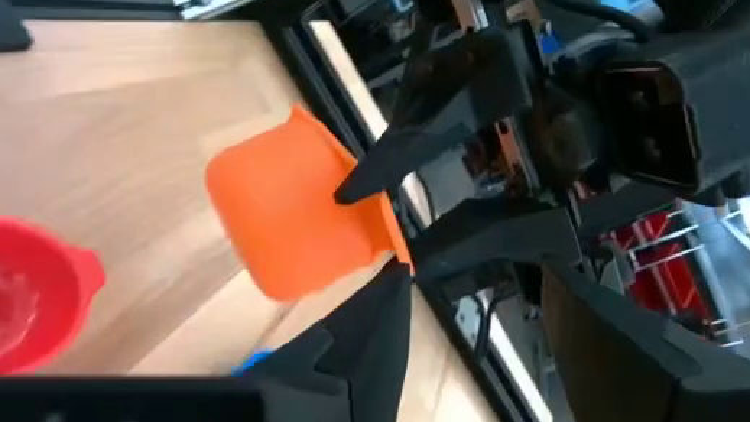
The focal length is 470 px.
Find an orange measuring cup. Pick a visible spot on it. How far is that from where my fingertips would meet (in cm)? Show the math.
Where the fingertips would meet: pixel (475, 281), depth ≈ 10.9 cm
Orange measuring cup: pixel (291, 220), depth ≈ 15.0 cm
Forward = object depth - fingertip depth = 15.0 - 10.9 = 4.1 cm
Right of the fingertips ≈ -5.5 cm
Down from the fingertips ≈ -1.3 cm
Total distance = √(forward² + right² + down²) = √(4.1² + (-5.5)² + (-1.3)²) = 7.0 cm
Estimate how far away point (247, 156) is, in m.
0.153
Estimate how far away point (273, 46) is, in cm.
46.5
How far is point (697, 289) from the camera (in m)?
4.116
